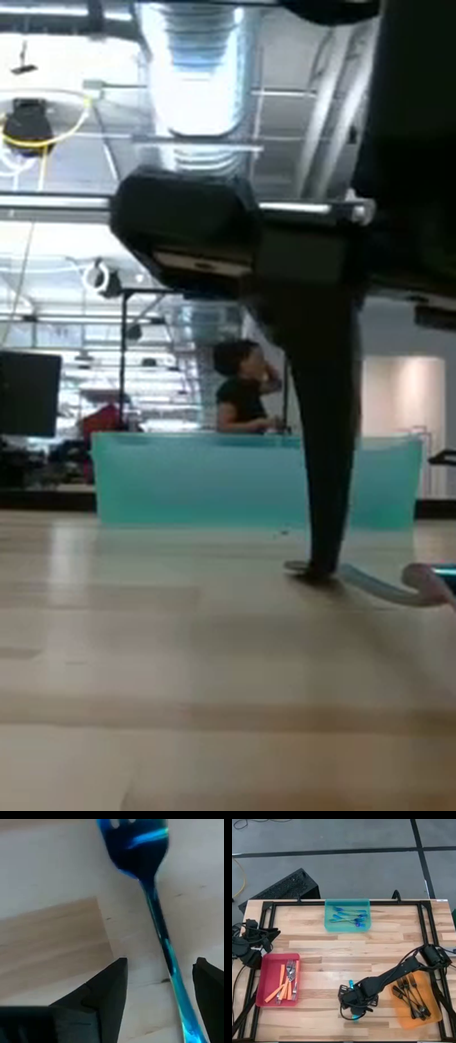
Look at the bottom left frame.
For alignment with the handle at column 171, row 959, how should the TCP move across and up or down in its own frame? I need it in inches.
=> Right 0.3 inches, then up 0.1 inches.
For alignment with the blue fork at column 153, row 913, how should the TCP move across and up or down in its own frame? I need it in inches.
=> Left 0.1 inches, then up 1.1 inches.
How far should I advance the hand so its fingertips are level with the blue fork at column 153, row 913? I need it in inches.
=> 0.2 inches.
